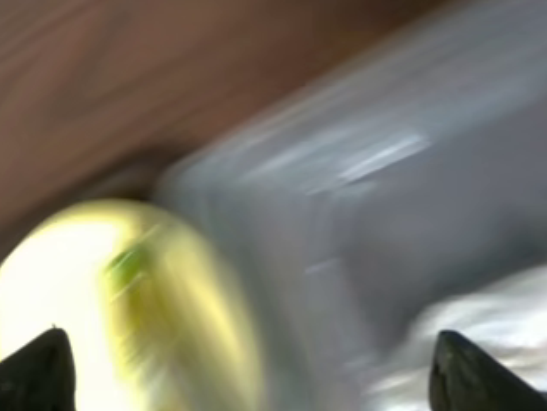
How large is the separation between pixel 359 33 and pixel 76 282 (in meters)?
0.200

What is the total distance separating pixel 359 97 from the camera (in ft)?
0.856

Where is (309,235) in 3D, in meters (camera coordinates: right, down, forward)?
(0.017, 0.014, 0.267)

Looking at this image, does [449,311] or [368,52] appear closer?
[449,311]

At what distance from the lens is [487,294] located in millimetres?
227

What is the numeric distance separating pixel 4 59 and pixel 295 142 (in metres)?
0.210

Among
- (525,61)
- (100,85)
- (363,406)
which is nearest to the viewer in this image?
(525,61)

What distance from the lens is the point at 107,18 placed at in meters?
0.317

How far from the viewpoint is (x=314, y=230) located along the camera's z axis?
0.875ft

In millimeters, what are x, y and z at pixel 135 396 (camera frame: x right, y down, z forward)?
(-74, 101, 299)

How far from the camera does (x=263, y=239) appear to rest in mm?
277

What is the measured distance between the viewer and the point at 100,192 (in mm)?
313

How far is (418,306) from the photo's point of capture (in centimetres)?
24.7

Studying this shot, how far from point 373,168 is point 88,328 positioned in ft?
0.592

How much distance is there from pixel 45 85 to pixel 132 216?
0.379 ft

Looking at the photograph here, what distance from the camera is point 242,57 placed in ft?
0.934

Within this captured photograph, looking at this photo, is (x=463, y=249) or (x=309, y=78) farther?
(x=309, y=78)

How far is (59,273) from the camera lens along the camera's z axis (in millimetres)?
309

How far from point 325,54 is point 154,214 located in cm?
11.8

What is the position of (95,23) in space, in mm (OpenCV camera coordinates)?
(-105, -108, 321)

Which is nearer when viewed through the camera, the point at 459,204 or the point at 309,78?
the point at 459,204

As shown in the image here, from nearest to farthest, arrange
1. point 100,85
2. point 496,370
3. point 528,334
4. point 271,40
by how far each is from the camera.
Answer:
1. point 496,370
2. point 528,334
3. point 271,40
4. point 100,85

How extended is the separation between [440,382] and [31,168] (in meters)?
0.306
